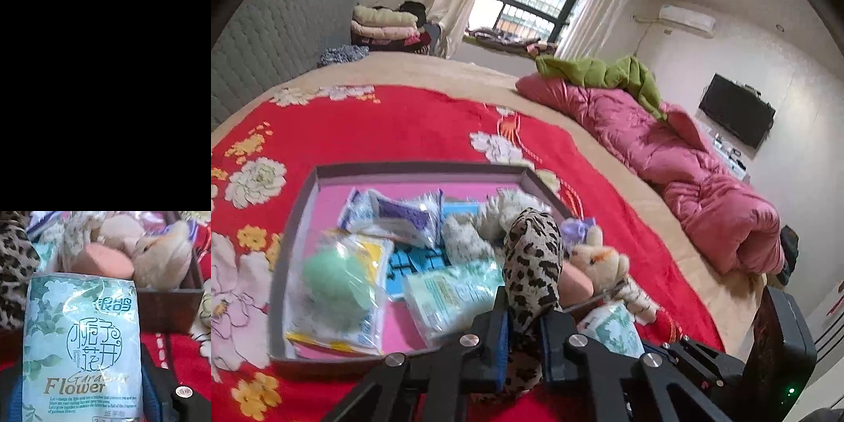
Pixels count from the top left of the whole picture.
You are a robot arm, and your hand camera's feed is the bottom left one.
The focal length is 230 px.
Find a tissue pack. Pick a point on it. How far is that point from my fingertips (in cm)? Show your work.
Where the fingertips would meet: pixel (89, 352), depth: about 12.9 cm
Tissue pack: pixel (82, 361), depth: about 9.2 cm
Ahead = object depth - fingertip depth = 9.2 - 12.9 = -3.7 cm
Right of the fingertips: about -0.3 cm
Down from the fingertips: about -0.6 cm
Straight-line distance = sqrt(ahead^2 + right^2 + down^2) = sqrt((-3.7)^2 + (-0.3)^2 + (-0.6)^2) = 3.8 cm
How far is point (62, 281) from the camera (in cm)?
10.8
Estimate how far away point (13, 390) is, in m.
0.078
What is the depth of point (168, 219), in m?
0.284
